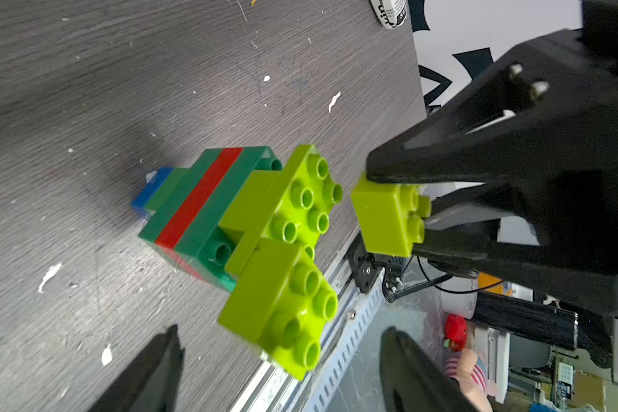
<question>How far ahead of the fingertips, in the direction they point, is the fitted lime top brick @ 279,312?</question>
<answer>0.007 metres</answer>
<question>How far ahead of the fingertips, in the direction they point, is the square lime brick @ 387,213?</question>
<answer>0.045 metres</answer>
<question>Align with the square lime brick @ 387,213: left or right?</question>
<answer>right</answer>
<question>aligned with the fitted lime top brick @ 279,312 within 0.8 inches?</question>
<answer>yes</answer>
